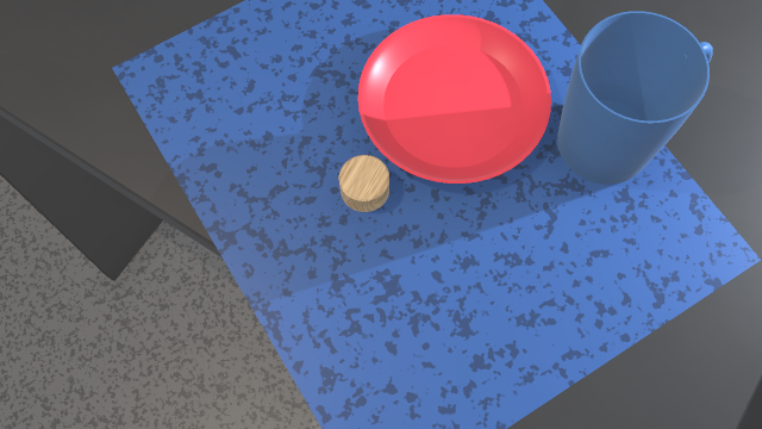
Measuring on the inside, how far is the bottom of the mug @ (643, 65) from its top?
approximately 11.4 centimetres
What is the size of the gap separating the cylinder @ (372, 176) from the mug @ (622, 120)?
approximately 14.3 centimetres
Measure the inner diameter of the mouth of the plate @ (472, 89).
approximately 15.6 centimetres
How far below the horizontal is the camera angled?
approximately 68 degrees
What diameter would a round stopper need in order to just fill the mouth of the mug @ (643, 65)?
approximately 8.9 centimetres
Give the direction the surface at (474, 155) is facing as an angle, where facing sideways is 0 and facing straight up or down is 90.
approximately 90 degrees
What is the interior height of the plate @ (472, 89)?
approximately 1.5 centimetres
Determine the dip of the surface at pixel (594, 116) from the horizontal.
approximately 88 degrees
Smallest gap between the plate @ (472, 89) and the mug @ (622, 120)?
approximately 0.9 centimetres
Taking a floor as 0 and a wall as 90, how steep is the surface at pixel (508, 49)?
approximately 38 degrees
